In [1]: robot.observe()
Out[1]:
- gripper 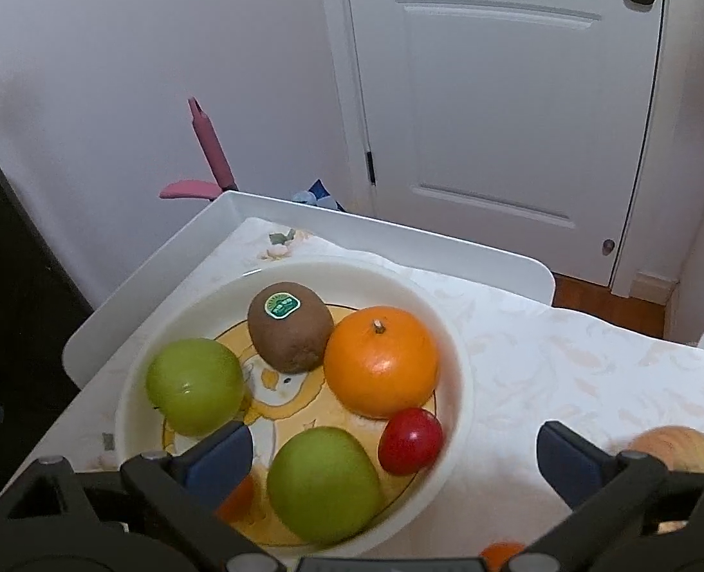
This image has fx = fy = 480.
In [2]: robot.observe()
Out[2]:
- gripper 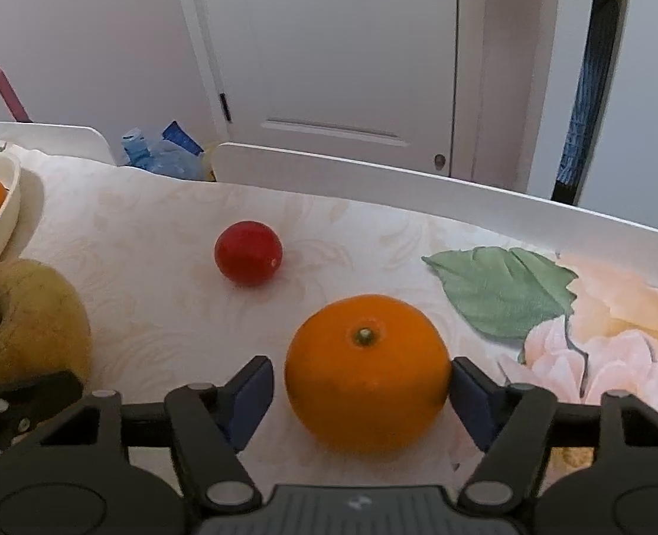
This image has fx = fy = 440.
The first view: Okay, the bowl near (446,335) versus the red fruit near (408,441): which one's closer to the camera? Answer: The red fruit
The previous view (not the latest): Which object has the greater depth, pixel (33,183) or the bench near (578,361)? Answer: Pixel (33,183)
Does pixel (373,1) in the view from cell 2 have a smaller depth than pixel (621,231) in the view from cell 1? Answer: Yes
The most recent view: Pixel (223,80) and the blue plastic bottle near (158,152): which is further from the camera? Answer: Pixel (223,80)
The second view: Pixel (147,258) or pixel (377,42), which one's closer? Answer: Pixel (147,258)
